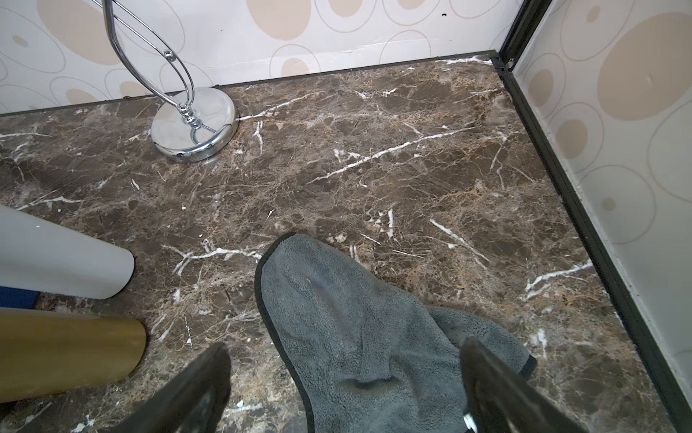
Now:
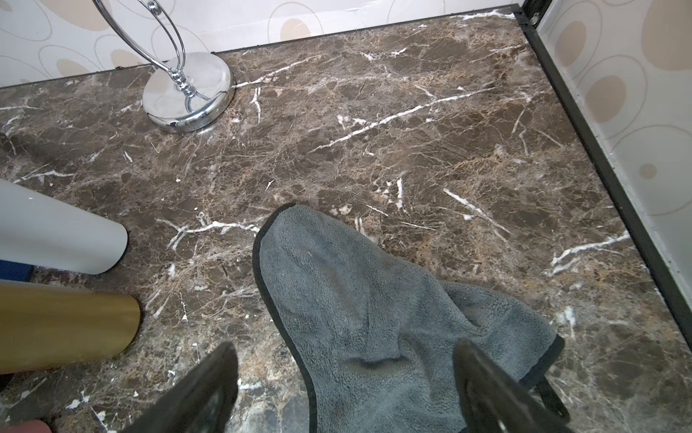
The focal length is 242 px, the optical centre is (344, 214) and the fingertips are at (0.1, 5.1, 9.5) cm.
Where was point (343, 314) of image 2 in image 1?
[339, 338]
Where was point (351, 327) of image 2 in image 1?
[346, 350]
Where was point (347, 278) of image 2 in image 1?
[342, 303]
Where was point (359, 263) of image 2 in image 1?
[354, 289]
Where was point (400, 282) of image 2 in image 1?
[390, 308]
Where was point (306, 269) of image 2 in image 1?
[305, 295]
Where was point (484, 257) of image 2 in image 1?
[466, 283]
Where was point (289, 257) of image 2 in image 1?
[289, 283]
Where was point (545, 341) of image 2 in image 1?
[520, 361]
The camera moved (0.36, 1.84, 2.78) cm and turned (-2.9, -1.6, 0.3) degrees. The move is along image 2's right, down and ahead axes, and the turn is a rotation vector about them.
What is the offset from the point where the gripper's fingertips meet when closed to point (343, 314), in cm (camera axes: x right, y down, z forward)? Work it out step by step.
Match in image 1: (339, 338)
Lens distortion: small
Corrected for the turn = (339, 338) rotated by (2.9, 1.6, -0.3) degrees = (346, 323)
Disparity in y = 323 - 314 = 9 px, too small to triangulate
Depth ~ 23.5 cm
Right of the camera ~ -0.1 cm
Down from the camera ~ 9.0 cm
Offset = (right, down, depth) - fingertips = (-0.1, 9.0, 23.5) - (0.1, 5.1, 9.5) = (-0.2, 3.9, 14.0) cm
If I closed now, would that point be between the fingertips? no
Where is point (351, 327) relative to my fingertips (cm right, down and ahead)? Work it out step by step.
Match in image 1: (346, 350)
Lens distortion: small
Corrected for the turn = (346, 350) rotated by (2.9, 1.6, -0.3) degrees = (353, 334)
Disparity in y = 334 - 327 = 7 px, too small to triangulate
Depth ~ 23.2 cm
Right of the camera ~ 0.7 cm
Down from the camera ~ 10.0 cm
Offset = (right, down, depth) - fingertips = (0.7, 10.0, 23.2) - (0.1, 5.1, 9.5) = (0.6, 4.9, 13.7) cm
If I closed now, would that point be between the fingertips? no
